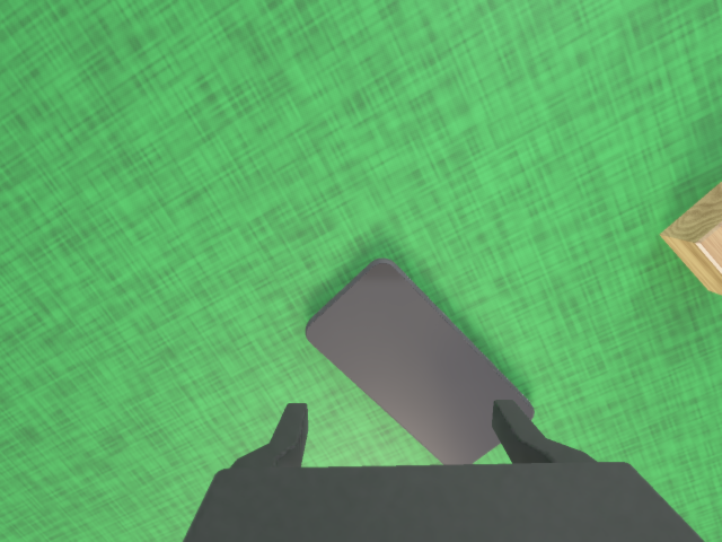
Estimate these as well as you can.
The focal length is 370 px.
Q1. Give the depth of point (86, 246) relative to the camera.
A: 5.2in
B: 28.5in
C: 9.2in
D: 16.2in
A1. C: 9.2in

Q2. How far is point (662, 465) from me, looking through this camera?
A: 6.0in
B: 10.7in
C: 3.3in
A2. B: 10.7in

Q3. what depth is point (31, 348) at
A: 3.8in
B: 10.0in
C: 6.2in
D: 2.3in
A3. B: 10.0in

